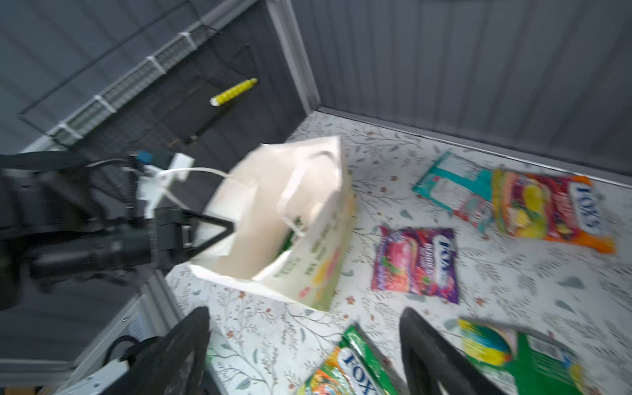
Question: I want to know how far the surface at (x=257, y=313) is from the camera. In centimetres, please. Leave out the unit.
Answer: 48.8

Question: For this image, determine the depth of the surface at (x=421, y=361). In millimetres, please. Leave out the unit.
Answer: 82

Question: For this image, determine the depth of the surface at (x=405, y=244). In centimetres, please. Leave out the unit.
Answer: 42.8

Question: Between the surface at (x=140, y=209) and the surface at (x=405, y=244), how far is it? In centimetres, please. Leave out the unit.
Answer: 43.3

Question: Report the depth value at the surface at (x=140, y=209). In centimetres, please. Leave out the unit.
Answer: 27.6

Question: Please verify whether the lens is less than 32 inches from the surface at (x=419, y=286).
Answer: yes

